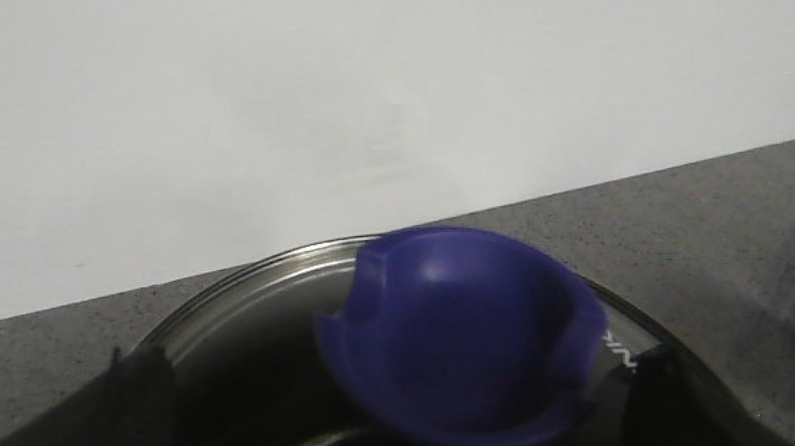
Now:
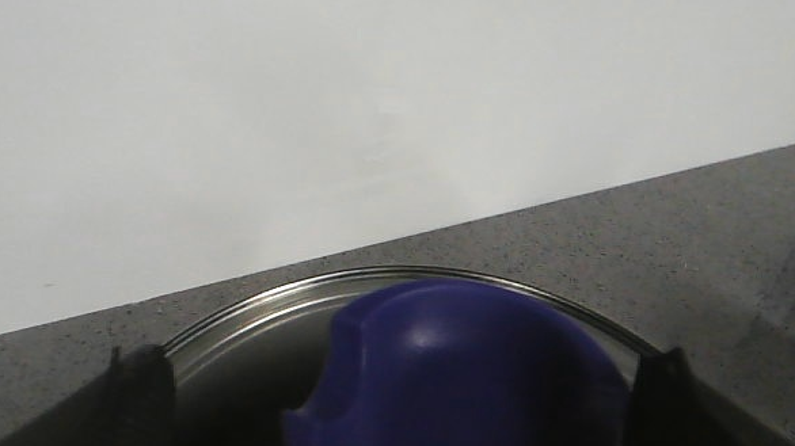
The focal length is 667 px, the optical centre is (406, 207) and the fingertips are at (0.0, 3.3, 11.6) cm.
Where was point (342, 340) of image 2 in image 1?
[364, 269]
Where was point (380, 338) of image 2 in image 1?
[398, 270]
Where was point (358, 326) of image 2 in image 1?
[380, 257]
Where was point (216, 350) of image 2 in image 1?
[236, 306]
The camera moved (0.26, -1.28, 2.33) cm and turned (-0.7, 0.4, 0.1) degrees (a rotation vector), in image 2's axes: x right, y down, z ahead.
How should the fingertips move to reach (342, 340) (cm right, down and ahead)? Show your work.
In image 1: (364, 269)
Lens distortion: small
Corrected for the turn = (364, 269) rotated by (0.7, -0.4, -0.1) degrees = (359, 261)
Shift in y = 261 − 340 = -79 px
Pixels from centre = 261 − 207 = 54 px
Depth = (focal length × move down − pixels from centre × move ahead) / shift = (667 × (-1.28) − 54 × 2.33) / (-79) = (-853.76 − 125.82) / (-79) = -979.58 / (-79) = 12.4 cm
Right of the camera = (x − centre x) × depth / focal length = (342 − 406) × 12.4 / 667 = -1.2 cm
Down from the camera = (y − centre y) × depth / focal length = (340 − 207) × 12.4 / 667 = 2.5 cm
Offset = (right, down, depth) − fingertips = (-1.2, 2.5, 12.4) − (0.0, 3.3, 11.6) = (-1.2, -0.8, 0.8) cm
Would closing now pinch that exact spot? maybe
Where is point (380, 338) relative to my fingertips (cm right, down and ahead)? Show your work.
In image 1: (398, 270)
Lens distortion: small
Corrected for the turn = (398, 270) rotated by (0.7, -0.4, -0.1) degrees = (393, 262)
Shift in y = 262 − 338 = -76 px
Pixels from centre = 262 − 207 = 55 px
Depth = (focal length × move down − pixels from centre × move ahead) / shift = (667 × (-1.28) − 55 × 2.33) / (-76) = (-853.76 − 128.15) / (-76) = -981.91 / (-76) = 12.9 cm
Right of the camera = (x − centre x) × depth / focal length = (380 − 406) × 12.9 / 667 = -0.5 cm
Down from the camera = (y − centre y) × depth / focal length = (338 − 207) × 12.9 / 667 = 2.5 cm
Offset = (right, down, depth) − fingertips = (-0.5, 2.5, 12.9) − (0.0, 3.3, 11.6) = (-0.5, -0.8, 1.3) cm
Would closing now pinch that exact spot? maybe
